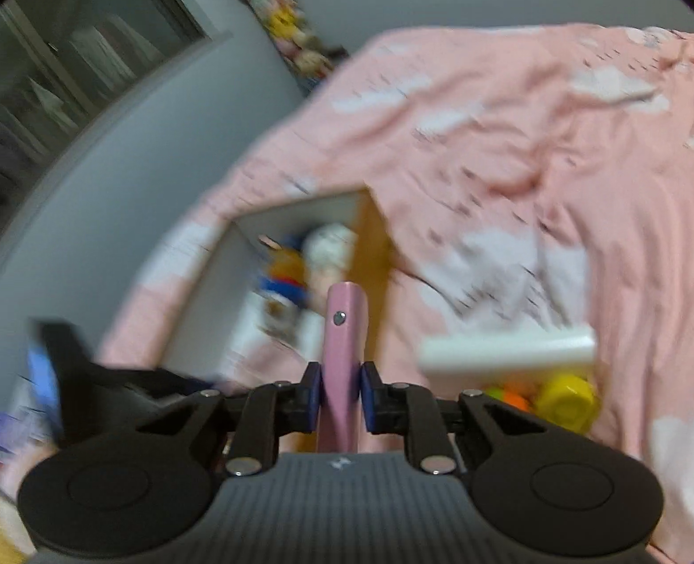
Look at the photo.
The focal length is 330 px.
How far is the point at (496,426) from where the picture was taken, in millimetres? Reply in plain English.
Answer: The camera is separated from the point at (496,426) by 68 mm.
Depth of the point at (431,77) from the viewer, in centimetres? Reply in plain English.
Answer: The estimated depth of the point at (431,77) from the camera is 55.4 cm.
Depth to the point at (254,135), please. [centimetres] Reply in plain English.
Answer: Seen from the camera, the point at (254,135) lies at a depth of 173.9 cm.
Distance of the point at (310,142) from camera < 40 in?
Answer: Yes
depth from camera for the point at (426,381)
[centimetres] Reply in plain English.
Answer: In this image, the depth of the point at (426,381) is roughly 30.9 cm.
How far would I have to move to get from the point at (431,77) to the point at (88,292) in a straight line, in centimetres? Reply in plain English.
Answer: Measured in 3D, the distance from the point at (431,77) to the point at (88,292) is 143.4 cm.
